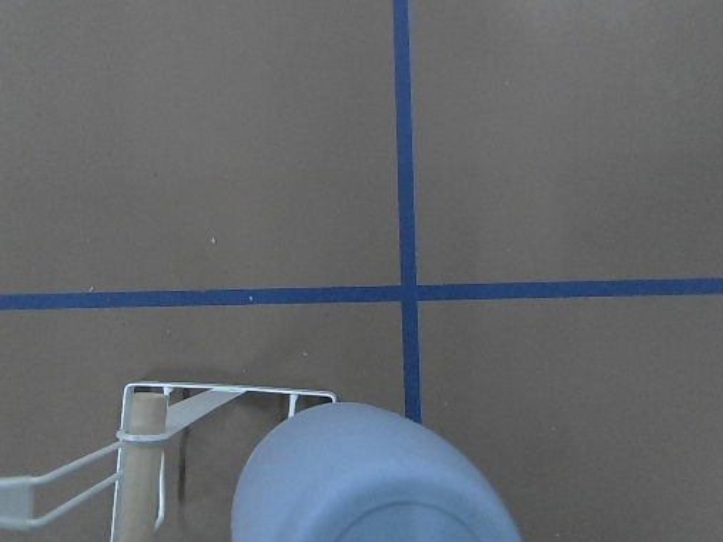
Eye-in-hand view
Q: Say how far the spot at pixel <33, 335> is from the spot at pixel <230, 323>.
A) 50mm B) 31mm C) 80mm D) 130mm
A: D) 130mm
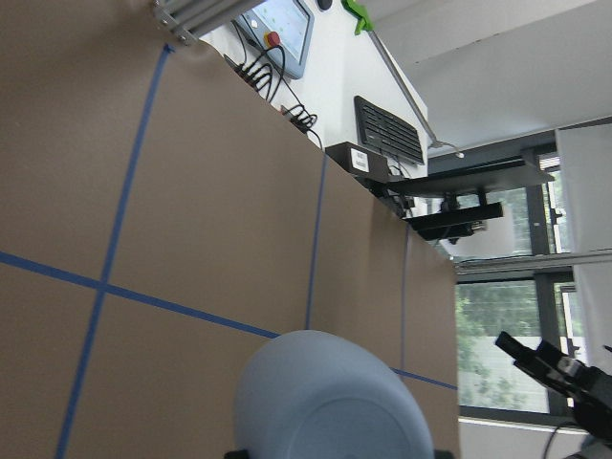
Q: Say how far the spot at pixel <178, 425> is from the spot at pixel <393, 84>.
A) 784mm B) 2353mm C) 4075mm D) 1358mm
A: D) 1358mm
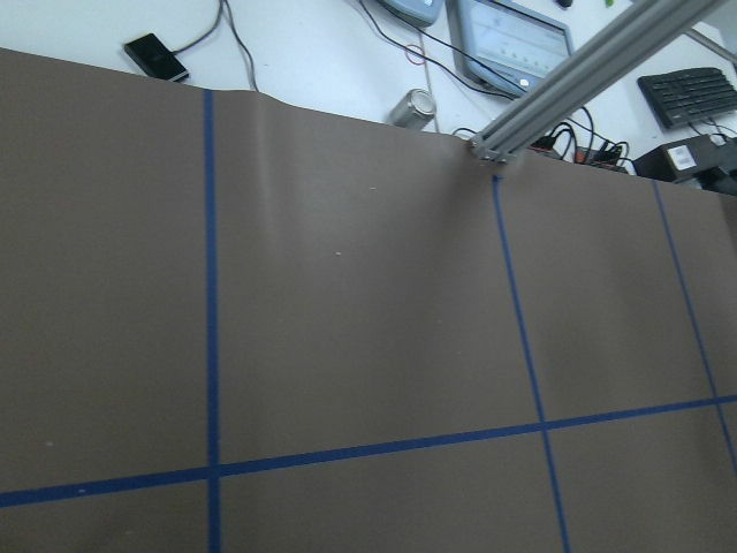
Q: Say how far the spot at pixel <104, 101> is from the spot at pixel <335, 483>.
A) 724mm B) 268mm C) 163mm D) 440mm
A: D) 440mm
